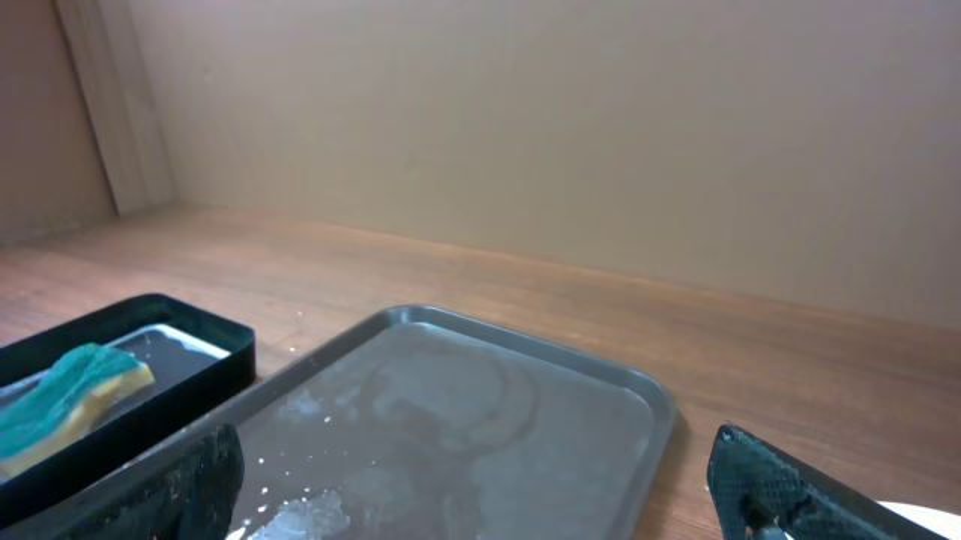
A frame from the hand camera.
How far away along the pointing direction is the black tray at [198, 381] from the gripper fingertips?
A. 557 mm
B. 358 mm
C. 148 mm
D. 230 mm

D. 230 mm

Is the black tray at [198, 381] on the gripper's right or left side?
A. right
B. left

B. left

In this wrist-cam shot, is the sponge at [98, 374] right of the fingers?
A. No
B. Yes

A. No

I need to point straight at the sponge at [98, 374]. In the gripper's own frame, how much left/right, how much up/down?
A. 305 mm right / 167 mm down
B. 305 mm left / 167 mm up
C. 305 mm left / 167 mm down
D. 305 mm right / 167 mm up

C. 305 mm left / 167 mm down

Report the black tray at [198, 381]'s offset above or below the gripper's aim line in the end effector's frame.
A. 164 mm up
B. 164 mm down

B. 164 mm down

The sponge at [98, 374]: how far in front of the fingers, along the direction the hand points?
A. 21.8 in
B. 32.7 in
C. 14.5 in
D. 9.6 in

D. 9.6 in

